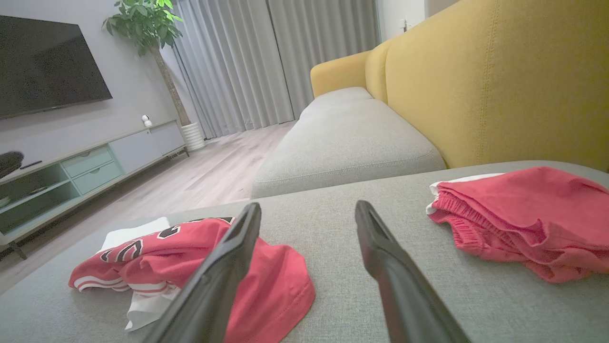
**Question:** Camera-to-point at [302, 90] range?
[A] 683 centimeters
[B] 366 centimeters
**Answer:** [B] 366 centimeters

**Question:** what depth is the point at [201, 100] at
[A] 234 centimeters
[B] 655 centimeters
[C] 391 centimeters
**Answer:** [C] 391 centimeters

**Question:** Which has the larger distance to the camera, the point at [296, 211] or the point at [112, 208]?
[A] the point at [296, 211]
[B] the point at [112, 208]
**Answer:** [B] the point at [112, 208]

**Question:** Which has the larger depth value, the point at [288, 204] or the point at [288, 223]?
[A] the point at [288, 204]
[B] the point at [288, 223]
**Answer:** [A] the point at [288, 204]

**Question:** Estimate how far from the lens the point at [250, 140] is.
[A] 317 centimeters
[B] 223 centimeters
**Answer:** [A] 317 centimeters

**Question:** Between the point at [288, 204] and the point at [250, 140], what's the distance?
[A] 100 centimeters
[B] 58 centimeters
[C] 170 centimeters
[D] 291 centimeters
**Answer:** [D] 291 centimeters

